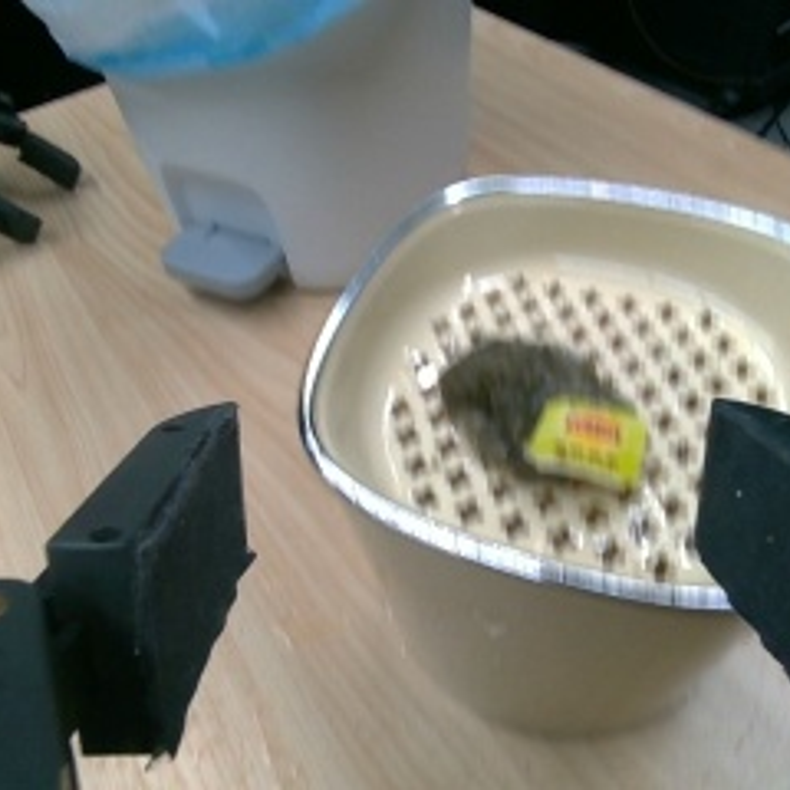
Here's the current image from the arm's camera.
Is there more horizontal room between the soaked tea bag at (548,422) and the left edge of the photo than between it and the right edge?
yes
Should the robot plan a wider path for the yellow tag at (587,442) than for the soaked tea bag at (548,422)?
no
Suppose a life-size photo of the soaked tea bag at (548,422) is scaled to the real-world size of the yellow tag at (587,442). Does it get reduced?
yes
